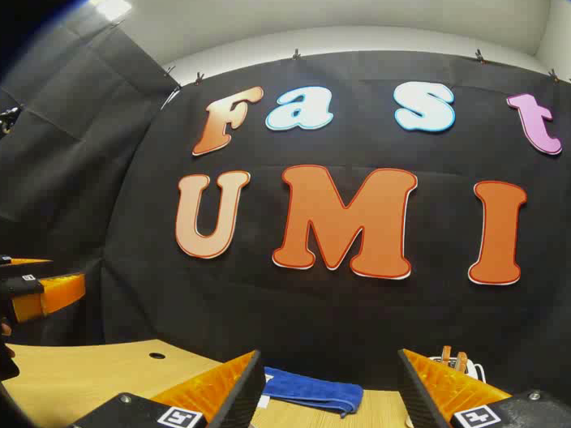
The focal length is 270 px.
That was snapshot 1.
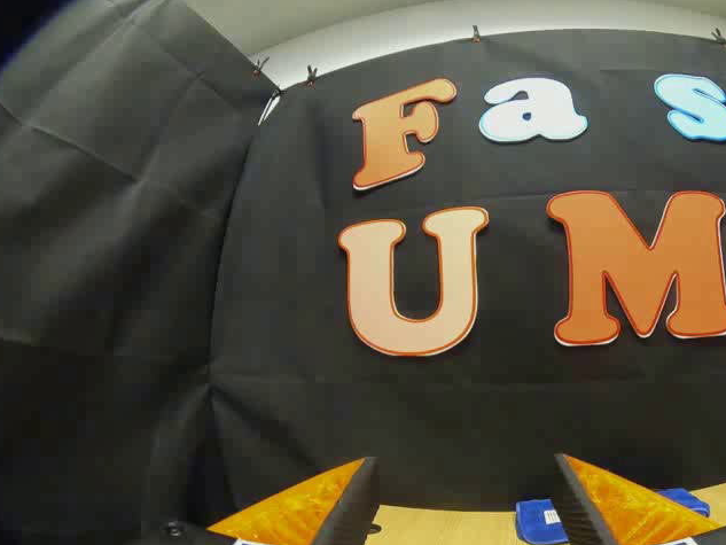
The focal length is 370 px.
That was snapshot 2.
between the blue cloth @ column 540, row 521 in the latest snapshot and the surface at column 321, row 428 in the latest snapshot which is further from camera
surface at column 321, row 428 in the latest snapshot
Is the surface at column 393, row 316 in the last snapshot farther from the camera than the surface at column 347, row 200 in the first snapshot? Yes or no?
yes
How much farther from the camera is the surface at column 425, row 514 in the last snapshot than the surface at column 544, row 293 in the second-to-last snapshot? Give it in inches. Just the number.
10.4
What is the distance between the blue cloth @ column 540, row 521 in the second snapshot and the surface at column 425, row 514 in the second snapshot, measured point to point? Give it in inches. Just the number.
10.4
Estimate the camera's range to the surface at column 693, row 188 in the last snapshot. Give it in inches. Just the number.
20.1
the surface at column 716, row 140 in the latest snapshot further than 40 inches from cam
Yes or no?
no
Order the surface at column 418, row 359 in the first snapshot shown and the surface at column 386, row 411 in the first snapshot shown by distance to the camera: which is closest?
surface at column 418, row 359 in the first snapshot shown
